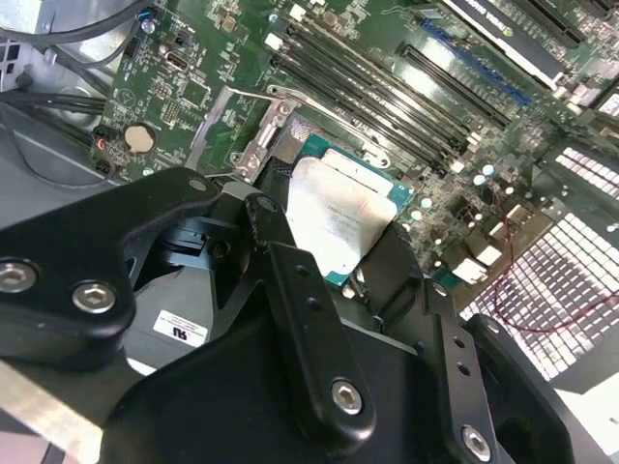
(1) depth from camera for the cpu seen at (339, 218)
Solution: 148 mm
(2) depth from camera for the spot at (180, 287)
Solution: 249 mm
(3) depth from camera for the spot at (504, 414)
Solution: 98 mm
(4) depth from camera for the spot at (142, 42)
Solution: 248 mm
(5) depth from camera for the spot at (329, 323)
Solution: 77 mm
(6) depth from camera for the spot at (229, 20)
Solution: 240 mm
